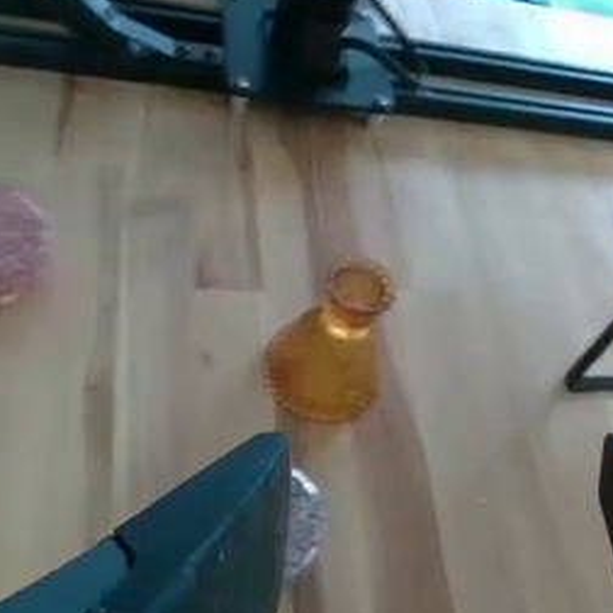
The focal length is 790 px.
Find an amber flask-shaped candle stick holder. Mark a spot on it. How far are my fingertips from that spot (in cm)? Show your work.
Where the fingertips would meet: at (461, 460), depth ~ 10.9 cm
Amber flask-shaped candle stick holder: at (324, 385), depth ~ 45.1 cm
Ahead = object depth - fingertip depth = 45.1 - 10.9 = 34.2 cm
Right of the fingertips ~ -4.5 cm
Down from the fingertips ~ 1.5 cm
Straight-line distance = sqrt(ahead**2 + right**2 + down**2) = sqrt(34.2**2 + (-4.5)**2 + 1.5**2) = 34.5 cm
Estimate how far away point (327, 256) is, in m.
0.529
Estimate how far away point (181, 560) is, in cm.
6.9
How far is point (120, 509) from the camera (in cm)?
39.8
